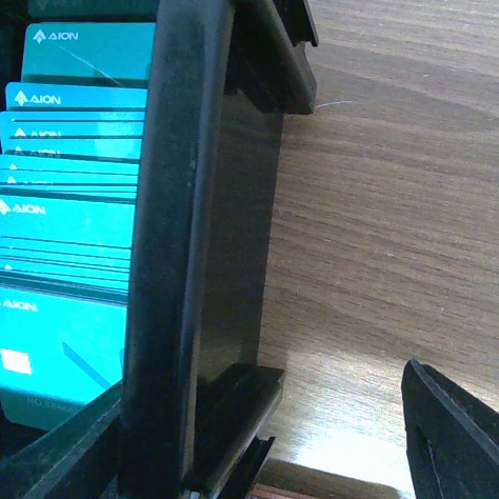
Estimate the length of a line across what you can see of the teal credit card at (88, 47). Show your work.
Real span ≈ 1.9 cm
Endpoints: (87, 82), (89, 22)
Apparent span = √((89 - 87)² + (82 - 22)²) = 60 px
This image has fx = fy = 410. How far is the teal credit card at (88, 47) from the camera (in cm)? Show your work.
Distance = focal length × real span / apparent span = 410 × 1.9 / 60 = 13.0 cm
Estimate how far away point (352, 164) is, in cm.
12.9
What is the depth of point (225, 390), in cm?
9.8
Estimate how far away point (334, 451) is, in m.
0.130
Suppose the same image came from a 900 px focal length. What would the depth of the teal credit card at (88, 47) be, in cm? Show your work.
Distance = focal length × real span / apparent span = 900 × 1.9 / 60 = 28.5 cm
